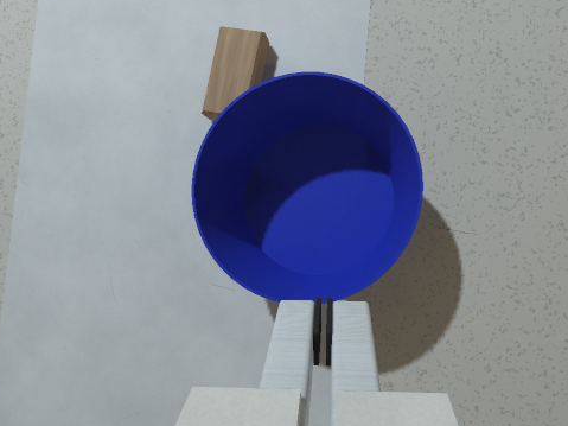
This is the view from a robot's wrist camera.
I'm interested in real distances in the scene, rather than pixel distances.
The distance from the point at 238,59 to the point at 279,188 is 2.9in.
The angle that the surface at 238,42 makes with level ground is 0 deg.
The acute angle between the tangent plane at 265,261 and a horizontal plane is 78 deg.
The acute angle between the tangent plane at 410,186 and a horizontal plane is 80 deg.
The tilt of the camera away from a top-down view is 14 deg.
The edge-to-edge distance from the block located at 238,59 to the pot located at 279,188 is 0.5in.
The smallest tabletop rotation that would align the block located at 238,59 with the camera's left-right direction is 78 deg.
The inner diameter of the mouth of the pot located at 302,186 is 3.9in.
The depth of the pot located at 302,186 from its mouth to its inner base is 1.7in.
